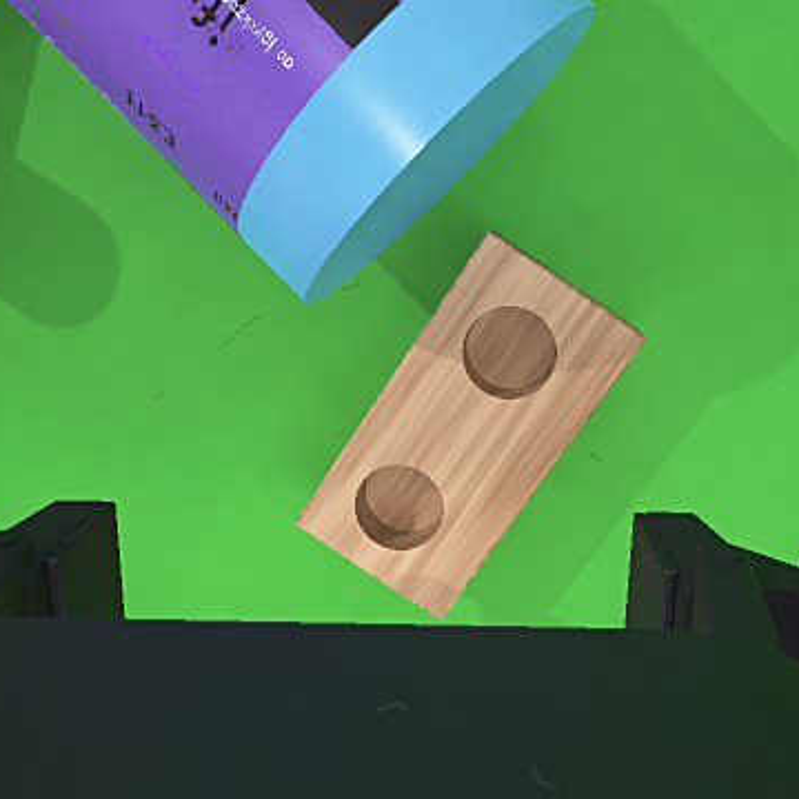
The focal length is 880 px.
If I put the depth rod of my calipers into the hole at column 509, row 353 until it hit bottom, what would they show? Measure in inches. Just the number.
0.5

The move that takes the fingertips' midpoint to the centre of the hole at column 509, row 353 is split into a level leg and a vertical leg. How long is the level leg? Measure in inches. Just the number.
1.3

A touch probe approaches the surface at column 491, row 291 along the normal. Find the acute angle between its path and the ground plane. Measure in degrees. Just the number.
90

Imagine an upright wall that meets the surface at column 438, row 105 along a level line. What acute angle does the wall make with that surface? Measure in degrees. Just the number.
83

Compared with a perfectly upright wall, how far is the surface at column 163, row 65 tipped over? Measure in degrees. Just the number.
56

